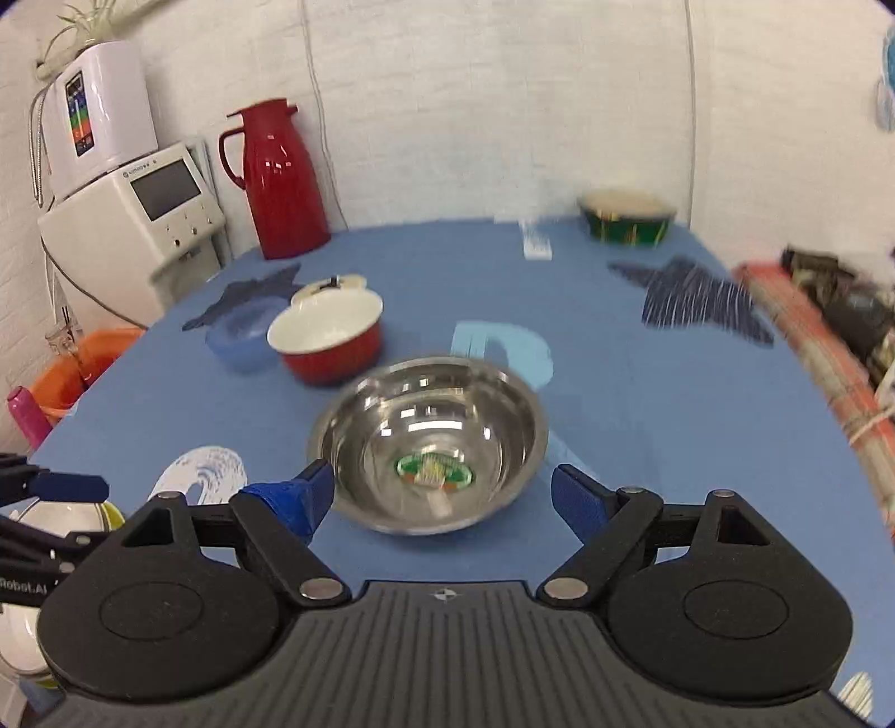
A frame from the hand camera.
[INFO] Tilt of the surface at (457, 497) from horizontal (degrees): 3
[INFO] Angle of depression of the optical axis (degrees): 36
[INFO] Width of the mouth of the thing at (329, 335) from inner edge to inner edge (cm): 9.8
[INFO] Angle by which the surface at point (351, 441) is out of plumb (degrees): 40
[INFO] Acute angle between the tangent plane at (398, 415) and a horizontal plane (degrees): 35
